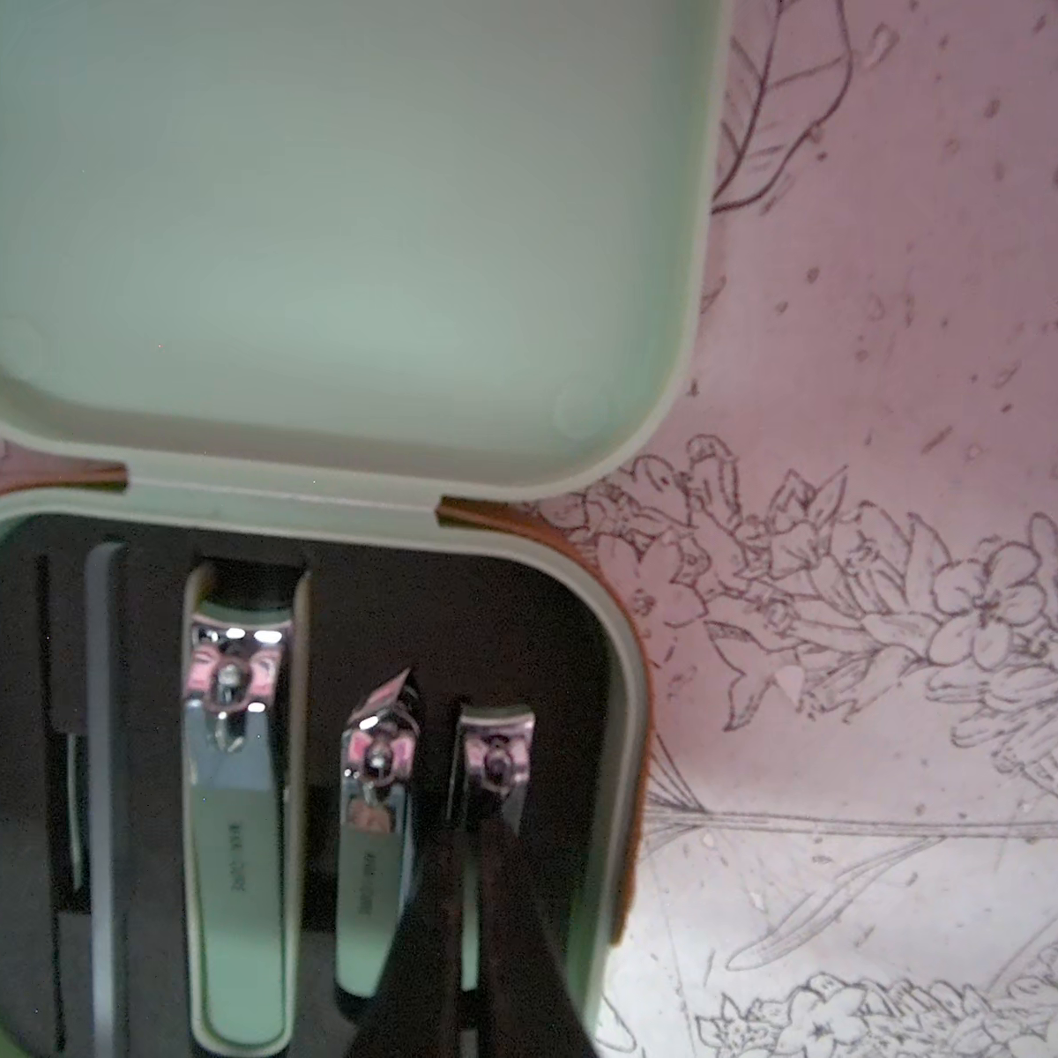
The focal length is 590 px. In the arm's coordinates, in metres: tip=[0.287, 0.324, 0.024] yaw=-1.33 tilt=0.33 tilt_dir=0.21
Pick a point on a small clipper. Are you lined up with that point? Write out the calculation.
Small clipper: pixel (379, 740)
Where the gripper would land: (473, 855)
Error right in the image ≈ -0.015 m
Error up in the image ≈ 0.017 m
Image right, in the arm's axes = (cos(yaw), sin(yaw)) = (cos(-1.33), sin(-1.33)) = (0.238, -0.971)
Image up, in the arm's axes = (-sin(yaw), cos(yaw)) = (0.971, 0.238)
Move = error right * image right + error up * image up = -0.015 * (0.238, -0.971) + 0.017 * (0.971, 0.238) = (0.013, 0.019) m
Target = tip + move = (0.287, 0.324) + (0.013, 0.019) = (0.300, 0.343) m
Length of the move = sqrt(0.013^2 + 0.019^2) = 0.023 m
Lined up (within 0.02 m)? 0.023 >= 0.02, so no
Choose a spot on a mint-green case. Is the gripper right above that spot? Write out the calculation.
Mint-green case: pixel (297, 251)
Where the gripper would land: (473, 855)
Error right in the image ≈ -0.027 m
Error up in the image ≈ 0.087 m
Image right, in the arm's axes = (cos(yaw), sin(yaw)) = (cos(-1.33), sin(-1.33)) = (0.238, -0.971)
Image up, in the arm's axes = (-sin(yaw), cos(yaw)) = (0.971, 0.238)
Move = error right * image right + error up * image up = -0.027 * (0.238, -0.971) + 0.087 * (0.971, 0.238) = (0.078, 0.047) m
Target = tip + move = (0.287, 0.324) + (0.078, 0.047) = (0.365, 0.371) m
Length of the move = sqrt(0.078^2 + 0.047^2) = 0.091 m
Lined up (within 0.02 m)? 0.091 >= 0.02, so no
